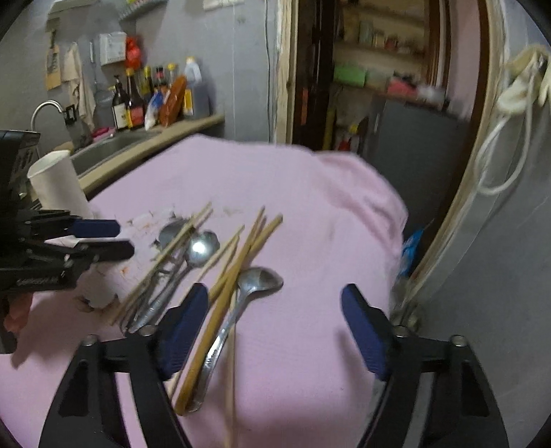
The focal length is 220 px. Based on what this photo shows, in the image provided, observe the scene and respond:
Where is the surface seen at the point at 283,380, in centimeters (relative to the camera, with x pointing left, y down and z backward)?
(-0.6, 11.4, -13.2)

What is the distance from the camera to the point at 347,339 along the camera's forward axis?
15.6cm

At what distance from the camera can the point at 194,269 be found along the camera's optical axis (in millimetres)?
219

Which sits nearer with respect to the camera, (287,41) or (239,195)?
(239,195)

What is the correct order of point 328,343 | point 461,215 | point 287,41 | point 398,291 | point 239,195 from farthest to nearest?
point 398,291 > point 461,215 > point 287,41 > point 239,195 > point 328,343

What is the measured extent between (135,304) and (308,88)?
1451 mm

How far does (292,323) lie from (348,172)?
266 millimetres

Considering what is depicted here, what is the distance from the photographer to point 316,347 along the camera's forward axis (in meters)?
0.152

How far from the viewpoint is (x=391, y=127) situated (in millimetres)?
851

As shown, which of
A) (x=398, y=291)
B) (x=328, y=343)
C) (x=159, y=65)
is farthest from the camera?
(x=398, y=291)

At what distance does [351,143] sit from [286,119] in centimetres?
104.1

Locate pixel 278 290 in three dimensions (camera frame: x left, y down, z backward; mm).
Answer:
(-3, 61, -198)

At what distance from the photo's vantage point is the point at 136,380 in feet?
0.148

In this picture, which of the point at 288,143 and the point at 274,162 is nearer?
the point at 274,162

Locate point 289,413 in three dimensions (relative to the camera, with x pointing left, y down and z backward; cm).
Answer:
(-1.0, 13.1, -11.1)

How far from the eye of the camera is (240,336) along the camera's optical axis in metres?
0.162

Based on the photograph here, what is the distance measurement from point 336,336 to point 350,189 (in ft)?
0.709

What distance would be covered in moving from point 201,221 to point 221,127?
65.8 cm

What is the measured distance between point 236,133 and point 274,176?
542mm

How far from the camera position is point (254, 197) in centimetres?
31.4

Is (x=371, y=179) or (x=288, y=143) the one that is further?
(x=288, y=143)

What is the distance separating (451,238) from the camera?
66.6cm

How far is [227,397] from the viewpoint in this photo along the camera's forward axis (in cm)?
11.8
